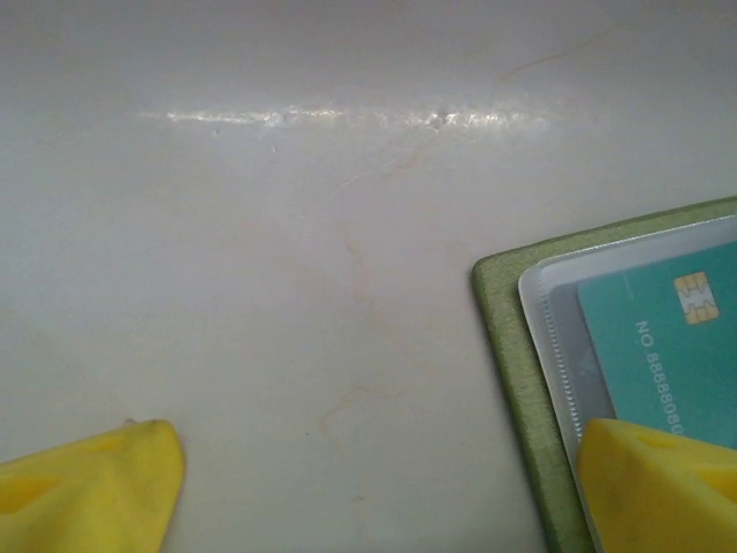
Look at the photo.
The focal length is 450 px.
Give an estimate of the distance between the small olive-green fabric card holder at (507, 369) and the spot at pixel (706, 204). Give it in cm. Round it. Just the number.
7
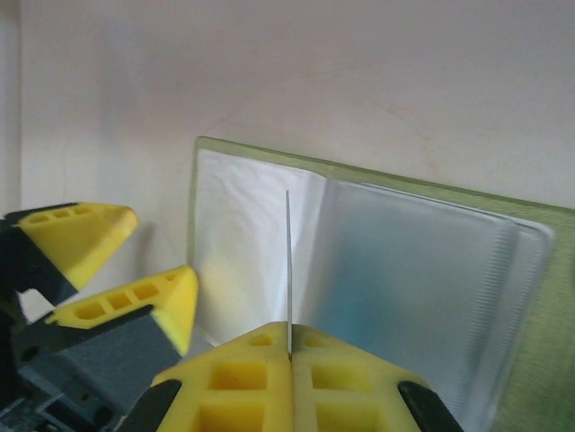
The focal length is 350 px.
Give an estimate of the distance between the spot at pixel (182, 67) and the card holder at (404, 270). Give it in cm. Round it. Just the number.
18
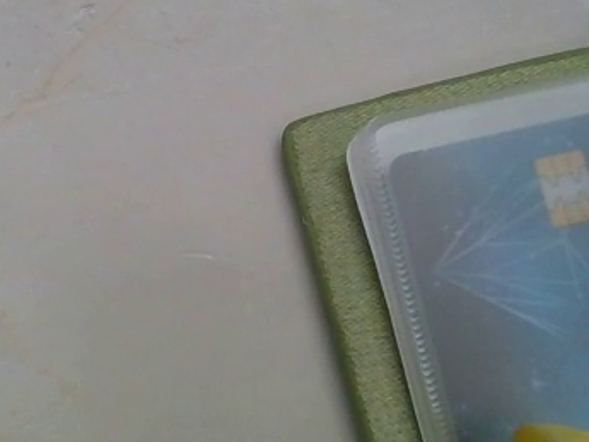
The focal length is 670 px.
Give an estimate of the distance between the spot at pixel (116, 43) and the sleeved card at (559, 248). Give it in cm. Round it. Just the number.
8
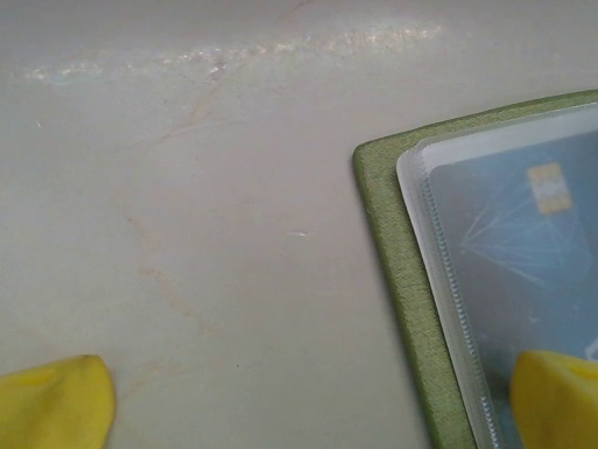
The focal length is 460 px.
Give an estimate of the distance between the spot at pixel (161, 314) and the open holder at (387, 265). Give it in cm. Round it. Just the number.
5
